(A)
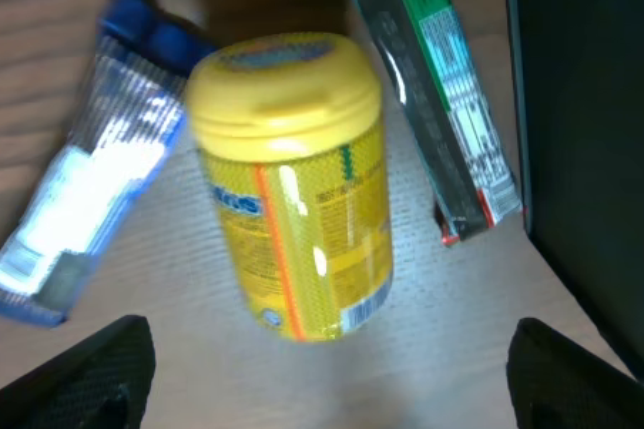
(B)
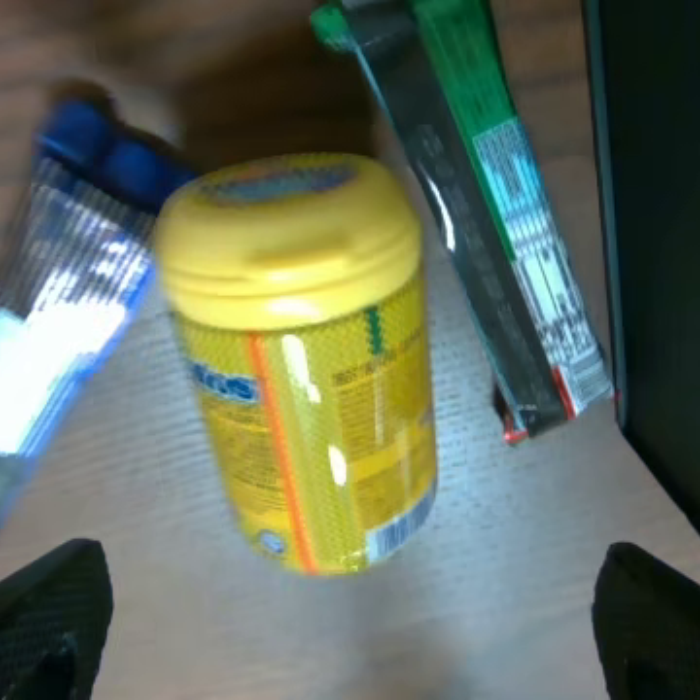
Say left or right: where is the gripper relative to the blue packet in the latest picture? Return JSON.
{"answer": "right"}

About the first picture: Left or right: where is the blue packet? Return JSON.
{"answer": "left"}

